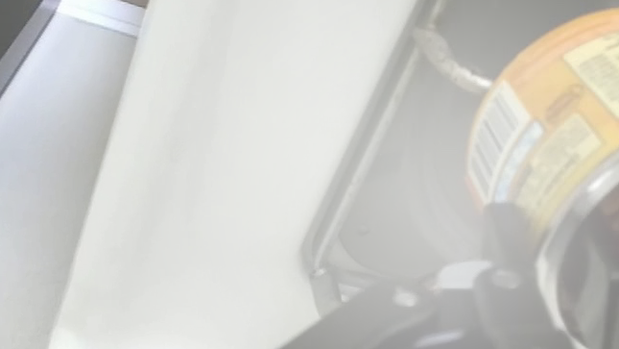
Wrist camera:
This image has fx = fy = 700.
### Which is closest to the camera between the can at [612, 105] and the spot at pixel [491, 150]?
the can at [612, 105]

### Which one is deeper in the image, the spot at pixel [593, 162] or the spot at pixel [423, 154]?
the spot at pixel [423, 154]

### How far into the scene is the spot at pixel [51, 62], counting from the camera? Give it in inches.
36.7 inches

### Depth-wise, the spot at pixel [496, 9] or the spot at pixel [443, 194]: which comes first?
the spot at pixel [496, 9]

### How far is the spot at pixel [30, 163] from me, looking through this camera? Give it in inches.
29.4 inches

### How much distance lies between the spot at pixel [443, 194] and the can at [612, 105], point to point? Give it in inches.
4.9 inches

